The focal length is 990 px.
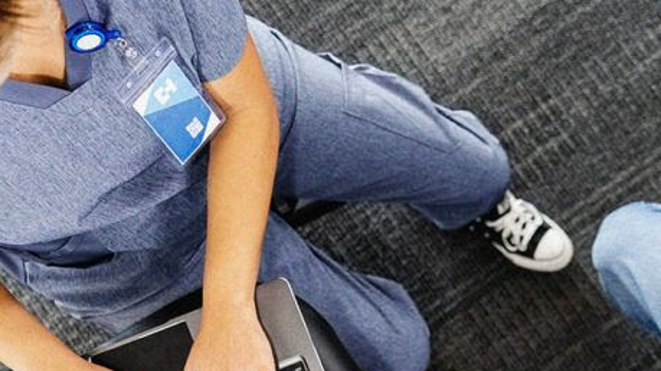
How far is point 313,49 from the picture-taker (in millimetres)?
1851

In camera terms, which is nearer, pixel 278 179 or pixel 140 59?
pixel 140 59

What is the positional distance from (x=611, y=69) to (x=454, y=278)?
1.54 ft

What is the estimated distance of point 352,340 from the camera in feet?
4.45

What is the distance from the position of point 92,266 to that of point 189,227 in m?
0.13

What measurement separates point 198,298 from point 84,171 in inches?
9.6

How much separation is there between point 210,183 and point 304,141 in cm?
21

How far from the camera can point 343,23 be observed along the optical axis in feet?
6.06

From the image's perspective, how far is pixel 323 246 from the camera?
181cm

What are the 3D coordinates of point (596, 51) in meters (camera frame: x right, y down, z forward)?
(0.48, -0.24, 1.76)

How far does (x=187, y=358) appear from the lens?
1130 mm

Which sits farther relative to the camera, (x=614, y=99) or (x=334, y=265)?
(x=614, y=99)

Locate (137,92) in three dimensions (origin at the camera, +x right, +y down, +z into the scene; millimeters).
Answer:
(-182, -88, 1005)

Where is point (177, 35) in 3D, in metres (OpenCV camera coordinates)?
(-0.15, -0.15, 1.02)

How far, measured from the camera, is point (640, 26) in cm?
175

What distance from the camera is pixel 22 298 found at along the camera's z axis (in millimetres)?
1818

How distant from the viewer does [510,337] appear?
1.72 metres

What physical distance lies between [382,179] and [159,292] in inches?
14.0

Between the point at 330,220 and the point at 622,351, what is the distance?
57 centimetres

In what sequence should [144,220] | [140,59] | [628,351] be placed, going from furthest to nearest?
[628,351]
[144,220]
[140,59]

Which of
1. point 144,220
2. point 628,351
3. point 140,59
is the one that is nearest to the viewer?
point 140,59

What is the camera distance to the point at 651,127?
173 cm

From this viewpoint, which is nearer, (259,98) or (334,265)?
(259,98)
